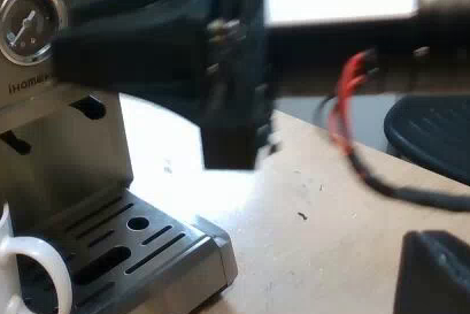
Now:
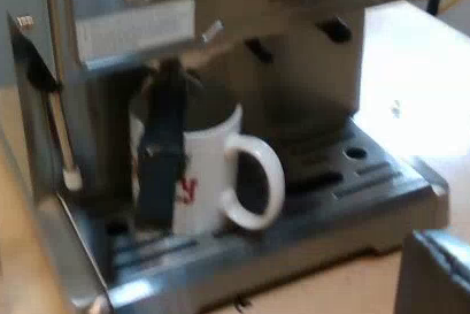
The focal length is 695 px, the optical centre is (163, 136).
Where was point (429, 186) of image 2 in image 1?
[211, 240]
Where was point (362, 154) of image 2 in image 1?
[144, 223]
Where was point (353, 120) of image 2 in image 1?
[129, 189]
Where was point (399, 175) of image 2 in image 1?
[182, 236]
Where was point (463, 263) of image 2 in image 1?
on the gripper
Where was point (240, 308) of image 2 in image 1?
out of view
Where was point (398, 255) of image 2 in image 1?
out of view
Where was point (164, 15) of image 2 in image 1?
out of view
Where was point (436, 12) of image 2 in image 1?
hidden
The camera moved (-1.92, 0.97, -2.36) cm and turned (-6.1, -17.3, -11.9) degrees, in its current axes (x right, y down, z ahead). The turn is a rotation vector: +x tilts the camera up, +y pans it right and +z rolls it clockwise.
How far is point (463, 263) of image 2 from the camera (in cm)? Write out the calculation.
Match in image 1: it moves with the camera, so can't triangulate
Estimated depth ≈ 10.0 cm
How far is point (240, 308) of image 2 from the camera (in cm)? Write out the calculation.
Match in image 1: out of view, so can't triangulate
Estimated depth ≈ 53.3 cm
